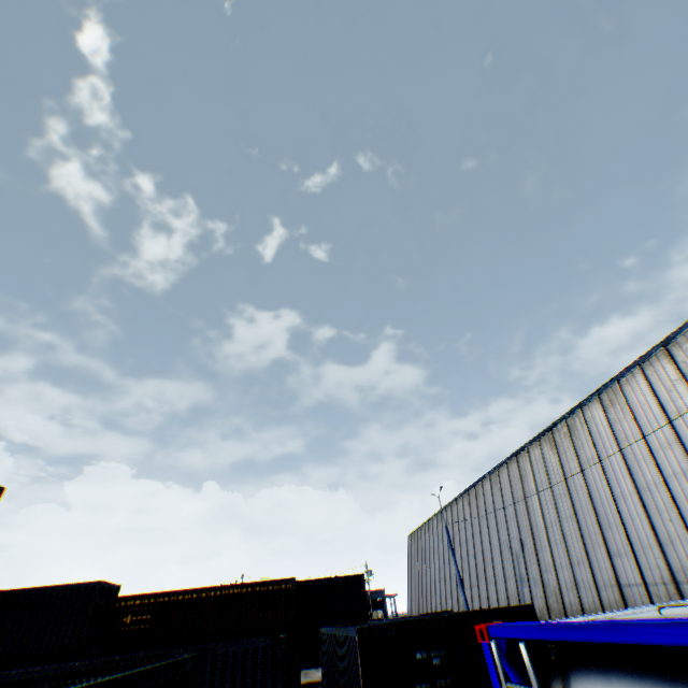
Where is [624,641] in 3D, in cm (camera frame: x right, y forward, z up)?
(158, 194, -168)

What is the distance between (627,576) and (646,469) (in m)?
4.92

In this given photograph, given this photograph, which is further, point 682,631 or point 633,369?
point 633,369

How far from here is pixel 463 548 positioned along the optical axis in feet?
102

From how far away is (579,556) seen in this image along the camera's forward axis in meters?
18.3

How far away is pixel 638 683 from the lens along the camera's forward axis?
2.04 metres

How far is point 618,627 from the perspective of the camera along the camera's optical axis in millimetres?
1976

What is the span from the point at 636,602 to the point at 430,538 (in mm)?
27297

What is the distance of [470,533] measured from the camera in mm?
30547

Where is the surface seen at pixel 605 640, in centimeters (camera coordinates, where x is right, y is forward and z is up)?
(156, 205, -177)

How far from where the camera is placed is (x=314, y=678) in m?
25.7

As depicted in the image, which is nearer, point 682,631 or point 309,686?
point 682,631

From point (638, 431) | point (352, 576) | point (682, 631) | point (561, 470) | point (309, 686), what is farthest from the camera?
point (352, 576)

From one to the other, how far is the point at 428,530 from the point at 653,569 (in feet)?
95.1

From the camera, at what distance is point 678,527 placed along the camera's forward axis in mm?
13766

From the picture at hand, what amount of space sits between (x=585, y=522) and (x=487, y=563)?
38.2ft

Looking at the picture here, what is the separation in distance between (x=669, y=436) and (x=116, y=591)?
92.8 feet

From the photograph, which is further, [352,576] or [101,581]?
[352,576]

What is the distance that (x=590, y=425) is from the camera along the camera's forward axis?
63.1 feet

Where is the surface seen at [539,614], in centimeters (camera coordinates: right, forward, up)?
(1161, 2047, -1609)

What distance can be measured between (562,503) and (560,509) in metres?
0.38

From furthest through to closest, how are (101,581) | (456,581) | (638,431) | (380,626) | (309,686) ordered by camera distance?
(456,581) > (309,686) > (101,581) > (638,431) > (380,626)

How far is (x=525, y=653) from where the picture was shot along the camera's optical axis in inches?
106
